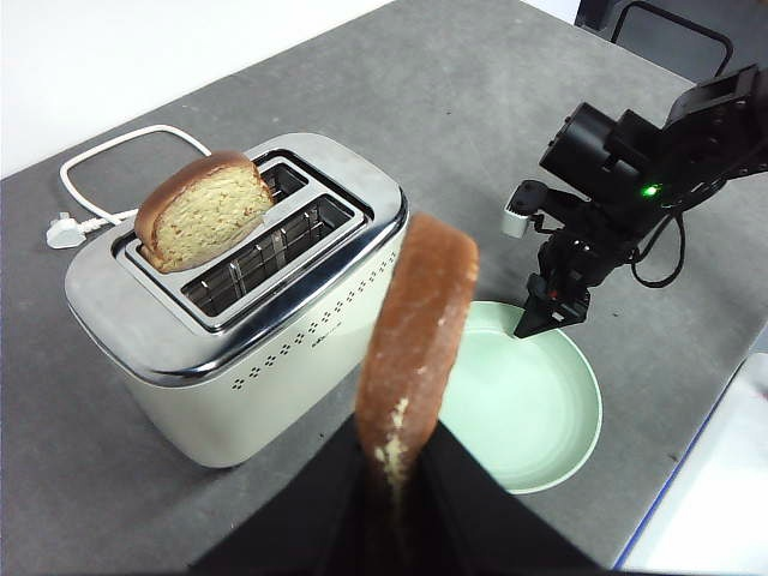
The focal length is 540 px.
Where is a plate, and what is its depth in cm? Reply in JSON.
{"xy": [521, 401], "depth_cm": 54.5}
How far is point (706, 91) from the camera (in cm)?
38.7
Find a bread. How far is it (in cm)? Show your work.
Pixel: (211, 203)
Edges: (140, 251), (258, 173)
Size in the image = sqrt((258 - 140)^2 + (251 - 173)^2) = 141 px
Physical size: about 10.4 cm
Distance = focal length * physical size / size in the image = 540 * 10.4 / 141 = 39.8 cm
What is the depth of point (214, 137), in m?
0.762
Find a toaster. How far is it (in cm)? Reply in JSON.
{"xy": [228, 347], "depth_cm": 35.5}
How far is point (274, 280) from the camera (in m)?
0.387
